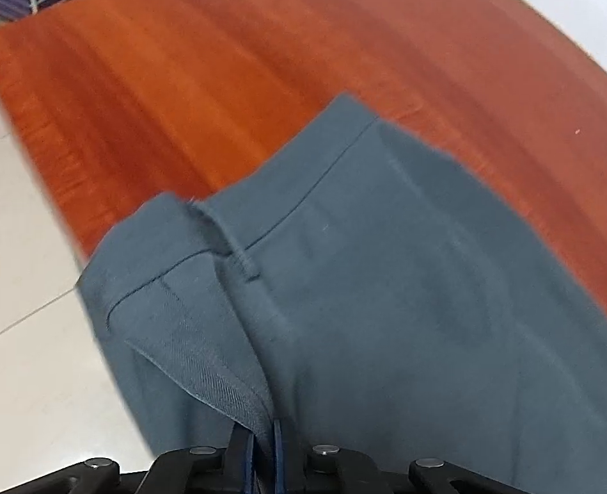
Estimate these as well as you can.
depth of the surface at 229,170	0.30 meters
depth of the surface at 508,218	0.30 meters
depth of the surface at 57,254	1.01 meters
